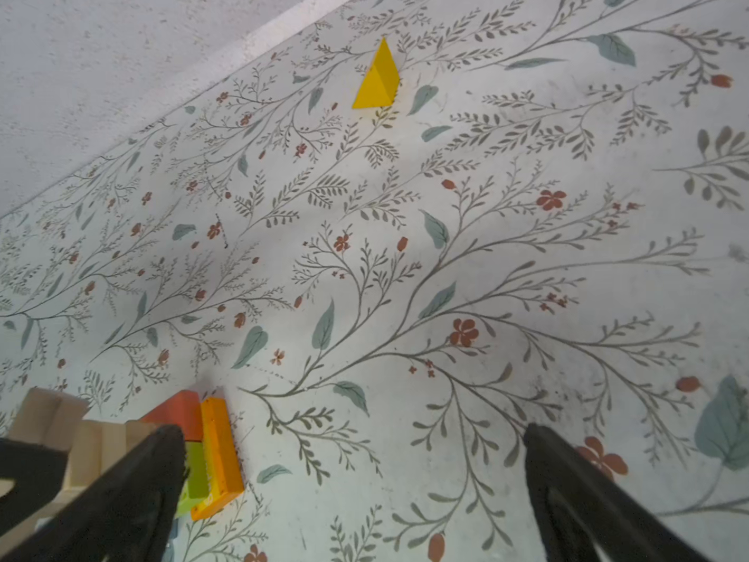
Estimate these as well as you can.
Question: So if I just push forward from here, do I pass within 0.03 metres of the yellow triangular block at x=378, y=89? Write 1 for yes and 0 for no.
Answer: 0

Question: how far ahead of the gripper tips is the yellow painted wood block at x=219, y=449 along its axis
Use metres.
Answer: 0.080 metres

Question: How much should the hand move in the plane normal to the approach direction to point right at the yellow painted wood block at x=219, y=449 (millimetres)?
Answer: left by 81 millimetres; down by 115 millimetres

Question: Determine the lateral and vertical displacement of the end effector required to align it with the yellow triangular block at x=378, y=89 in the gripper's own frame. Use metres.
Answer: right by 0.022 metres; up by 0.063 metres

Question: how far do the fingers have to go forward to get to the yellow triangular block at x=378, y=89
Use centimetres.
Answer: 25.5 centimetres

